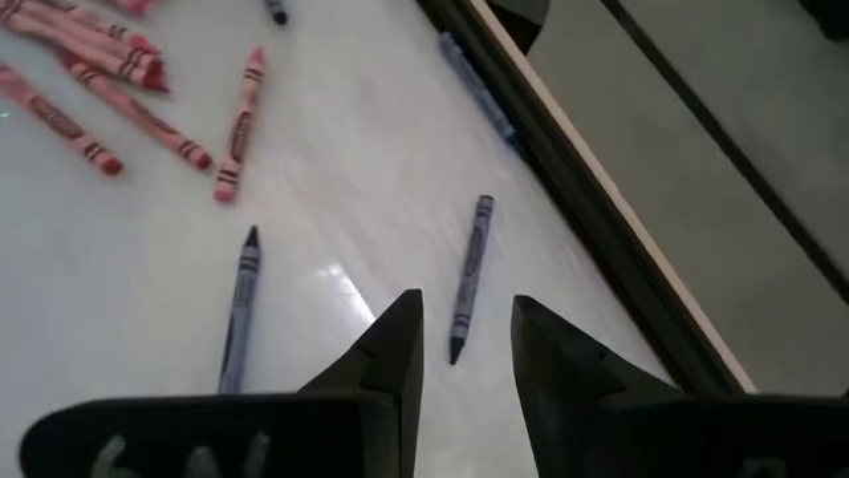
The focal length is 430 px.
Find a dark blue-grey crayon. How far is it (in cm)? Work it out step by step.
Position in the image: (467, 271)
Endpoints: (452, 364), (486, 195)
Apparent size = sqrt((486 - 452)**2 + (364 - 195)**2) = 172 px
Physical size ~ 9.8 cm
Depth = focal length * physical size / apparent size = 430 * 9.8 / 172 = 24.5 cm
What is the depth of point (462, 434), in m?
0.20
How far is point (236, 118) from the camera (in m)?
0.24
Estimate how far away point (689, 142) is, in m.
1.37
